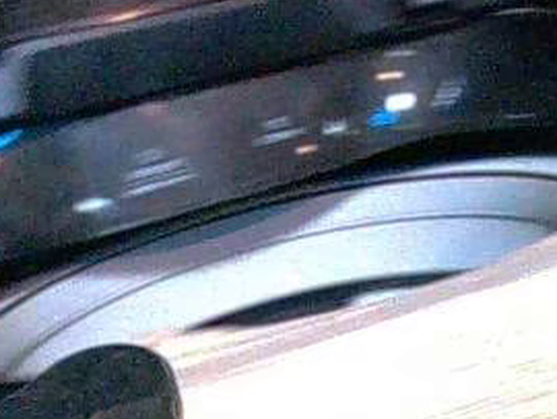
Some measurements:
How far does the surface at (x=401, y=164) lie from the point of view of this shot in meters? Leave out the unit.
0.590

How far does the surface at (x=343, y=69) lie from the point of view of this shot in meters? Leave out the unit.
0.556

How far does the surface at (x=392, y=411) lie from the point of view of this shot in meters? Leave out the unit.
0.153

How far does the surface at (x=217, y=409) lie from the point of view of this shot in meters? Leave out the unit.
0.147

How far does the surface at (x=426, y=405) lie from the point of view of this shot in meters? Leave out the unit.
0.155

How far does the surface at (x=46, y=95) lie from the point of view of this shot in meters? Leave out the unit.
0.502

